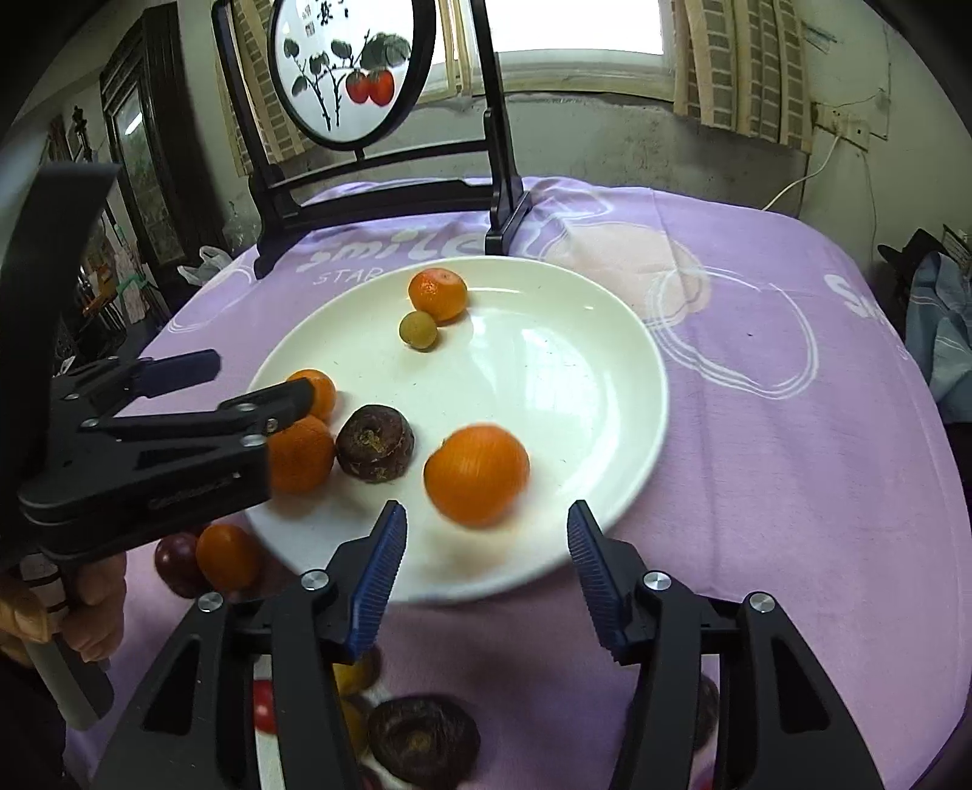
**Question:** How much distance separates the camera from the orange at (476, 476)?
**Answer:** Its depth is about 14.5 cm.

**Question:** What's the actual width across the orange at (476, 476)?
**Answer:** About 3.8 cm across.

